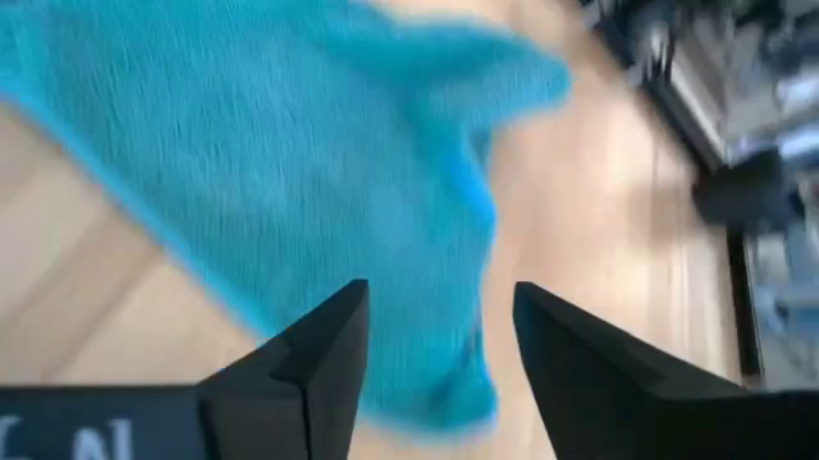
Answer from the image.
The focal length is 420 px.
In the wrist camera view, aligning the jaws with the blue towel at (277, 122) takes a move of 3 inches to the left and 1 inch up.
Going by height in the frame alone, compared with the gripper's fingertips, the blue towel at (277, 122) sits higher.
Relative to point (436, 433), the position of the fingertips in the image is higher.
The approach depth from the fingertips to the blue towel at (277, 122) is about 5 inches.
